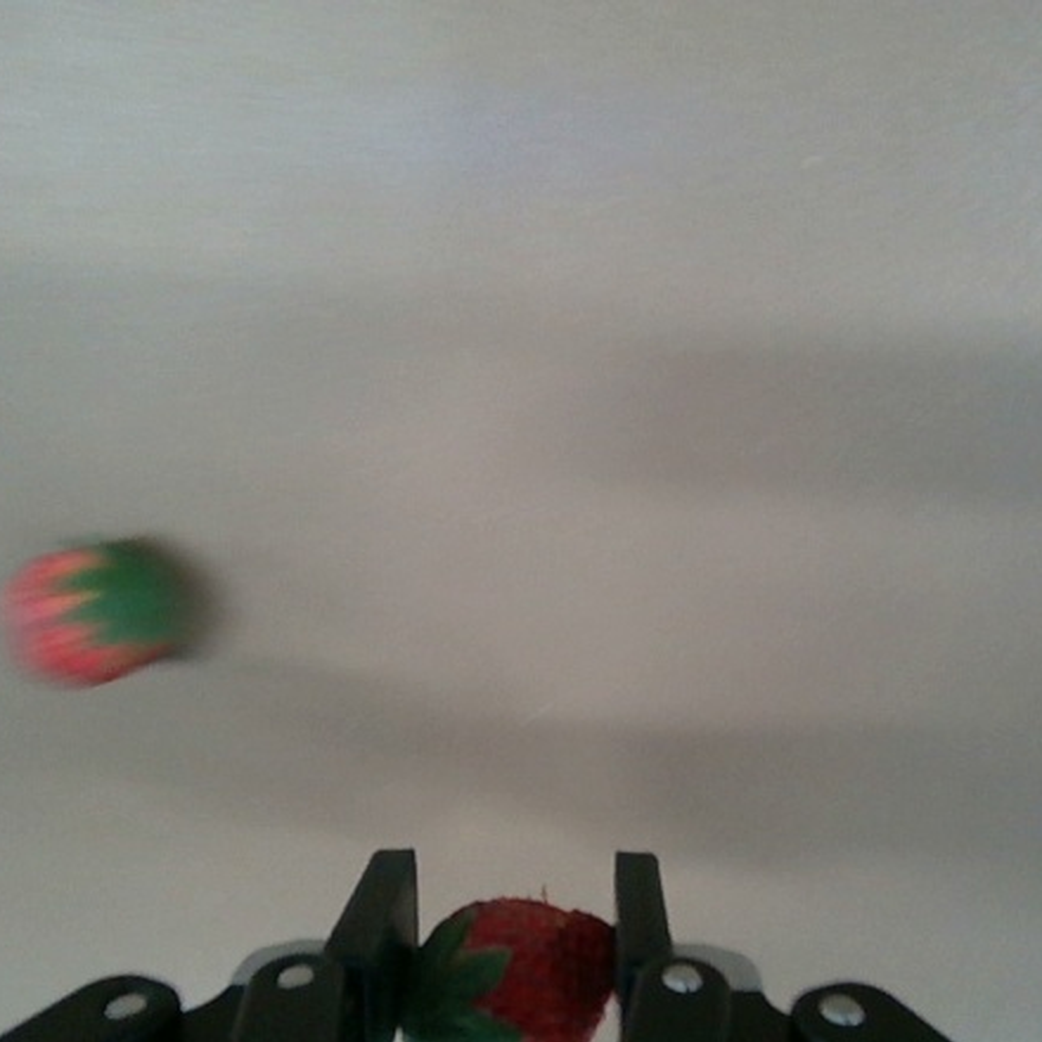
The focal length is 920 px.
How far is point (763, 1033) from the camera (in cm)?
11.3
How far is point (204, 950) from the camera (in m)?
0.250
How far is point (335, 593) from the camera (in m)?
0.210
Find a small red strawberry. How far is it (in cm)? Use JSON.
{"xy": [512, 976], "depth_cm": 12.8}
